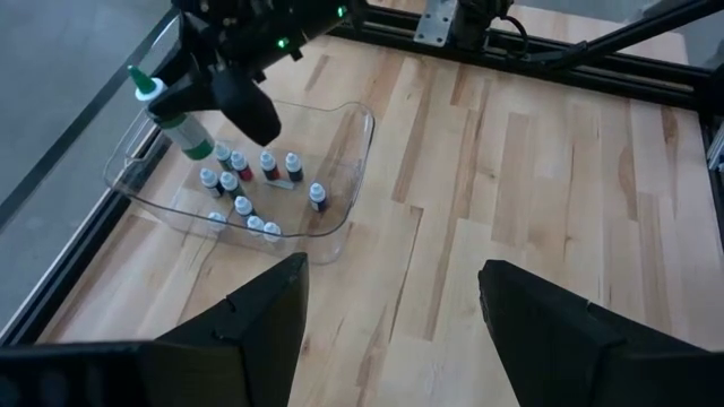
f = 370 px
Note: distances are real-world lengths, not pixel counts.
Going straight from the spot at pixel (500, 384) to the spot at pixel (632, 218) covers 28 centimeters.
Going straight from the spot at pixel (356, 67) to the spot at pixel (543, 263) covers 40 centimeters.
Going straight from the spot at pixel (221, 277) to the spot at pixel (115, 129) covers 161 centimeters.
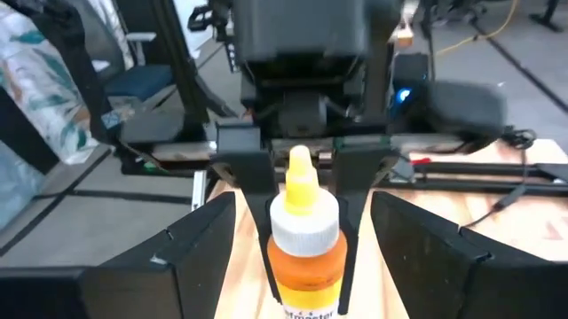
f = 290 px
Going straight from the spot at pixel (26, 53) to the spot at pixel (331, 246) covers 288 centimeters.
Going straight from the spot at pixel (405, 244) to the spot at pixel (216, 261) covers 5 centimeters.
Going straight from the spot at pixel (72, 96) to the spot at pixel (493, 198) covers 298 centimeters.
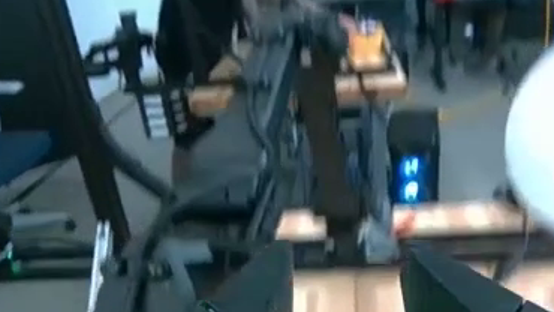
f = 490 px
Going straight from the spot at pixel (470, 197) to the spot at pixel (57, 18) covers 229 centimeters.
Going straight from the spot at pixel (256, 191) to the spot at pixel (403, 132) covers 192 centimeters.
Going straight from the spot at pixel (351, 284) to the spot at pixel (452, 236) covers 19 centimeters.
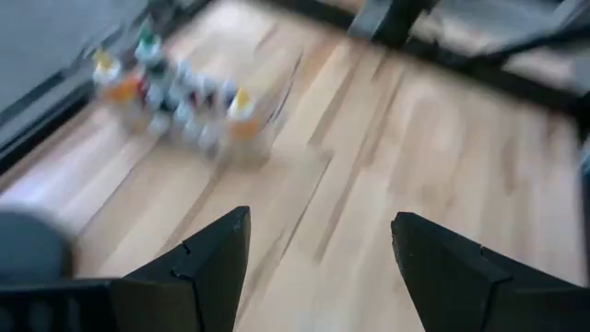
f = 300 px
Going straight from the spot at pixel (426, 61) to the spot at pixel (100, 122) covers 57 centimeters.
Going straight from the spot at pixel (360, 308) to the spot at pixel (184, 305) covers 33 centimeters.
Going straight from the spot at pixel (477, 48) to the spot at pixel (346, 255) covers 55 centimeters.
